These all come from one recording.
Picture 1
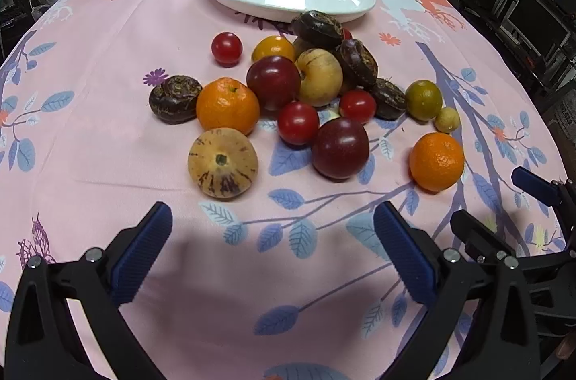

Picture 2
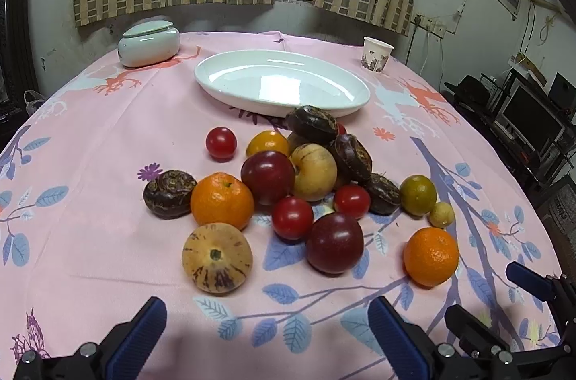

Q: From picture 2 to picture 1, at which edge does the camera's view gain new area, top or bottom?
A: bottom
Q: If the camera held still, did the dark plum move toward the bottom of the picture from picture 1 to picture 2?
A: yes
